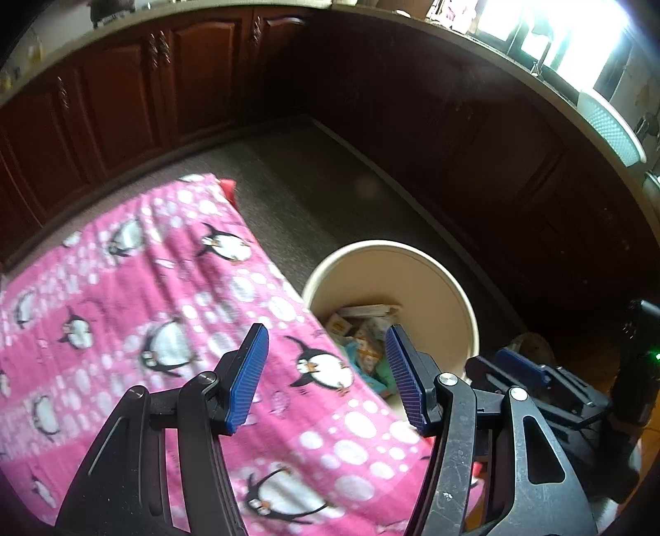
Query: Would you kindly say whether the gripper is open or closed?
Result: The gripper is open.
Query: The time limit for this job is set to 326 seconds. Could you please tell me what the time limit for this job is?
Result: The time limit for this job is 326 seconds.
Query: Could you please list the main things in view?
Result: Patterned pink cloth, bin with rubbish, wooden cabinets, counter, window, light blue basket, gripper jaws.
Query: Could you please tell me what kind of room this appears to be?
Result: It appears to be a kitchen with dark wooden cabinets.
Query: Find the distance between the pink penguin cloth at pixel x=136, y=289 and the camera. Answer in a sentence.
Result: That's 7.4 in.
